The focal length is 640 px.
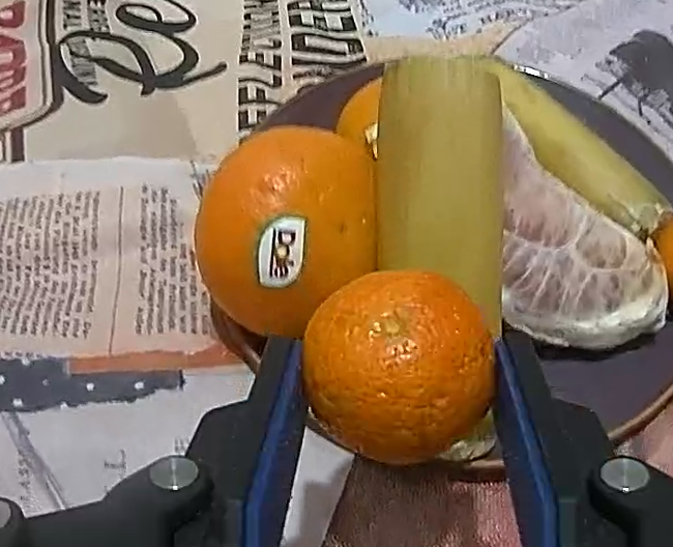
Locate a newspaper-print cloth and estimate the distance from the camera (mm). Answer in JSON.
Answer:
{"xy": [71, 189], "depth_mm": 242}

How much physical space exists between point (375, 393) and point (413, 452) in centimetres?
1.4

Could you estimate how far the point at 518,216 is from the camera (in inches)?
7.68

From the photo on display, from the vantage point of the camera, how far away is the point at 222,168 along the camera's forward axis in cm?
18.6

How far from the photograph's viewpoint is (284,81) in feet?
1.028

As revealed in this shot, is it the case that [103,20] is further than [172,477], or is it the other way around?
[103,20]

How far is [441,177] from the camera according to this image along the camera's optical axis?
0.540 ft

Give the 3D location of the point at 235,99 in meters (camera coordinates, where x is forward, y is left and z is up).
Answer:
(0.289, 0.048, 0.080)

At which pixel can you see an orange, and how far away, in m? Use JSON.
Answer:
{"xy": [398, 367], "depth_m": 0.105}

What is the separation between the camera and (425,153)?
165 millimetres

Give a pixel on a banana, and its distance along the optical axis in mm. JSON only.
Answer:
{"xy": [574, 147], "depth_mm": 225}

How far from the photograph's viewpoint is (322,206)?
0.580 ft

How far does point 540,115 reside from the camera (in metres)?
0.235

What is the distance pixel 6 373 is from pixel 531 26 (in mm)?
317

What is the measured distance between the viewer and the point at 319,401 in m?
0.109

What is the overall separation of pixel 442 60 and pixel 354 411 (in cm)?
9.9

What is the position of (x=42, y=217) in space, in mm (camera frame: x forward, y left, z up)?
(234, 117, 19)

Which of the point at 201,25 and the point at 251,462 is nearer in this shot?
the point at 251,462

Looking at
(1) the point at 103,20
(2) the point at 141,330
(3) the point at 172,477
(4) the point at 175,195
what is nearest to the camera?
(3) the point at 172,477

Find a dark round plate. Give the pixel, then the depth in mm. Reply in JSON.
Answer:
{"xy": [620, 380], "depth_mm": 196}

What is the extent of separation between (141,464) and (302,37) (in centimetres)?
25.2
